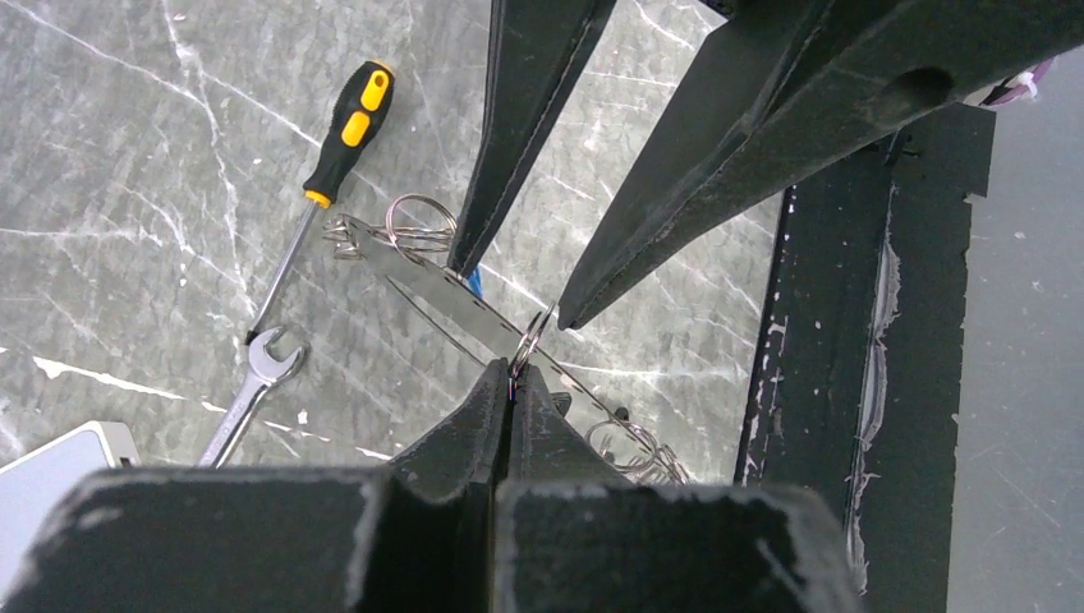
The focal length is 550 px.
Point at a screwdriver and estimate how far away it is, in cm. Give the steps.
Position in the image: (363, 102)
Endpoints: (244, 341), (383, 64)
Size in pixels = √((383 − 244)² + (341 − 64)²) = 310 px
True size ≈ 19.8 cm
Depth = focal length × true size ÷ size in pixels = 550 × 19.8 ÷ 310 = 35.1 cm
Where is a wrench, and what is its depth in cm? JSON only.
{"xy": [269, 370], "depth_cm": 33.2}
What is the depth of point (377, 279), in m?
0.350
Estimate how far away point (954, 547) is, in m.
0.303
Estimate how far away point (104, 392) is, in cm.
33.4
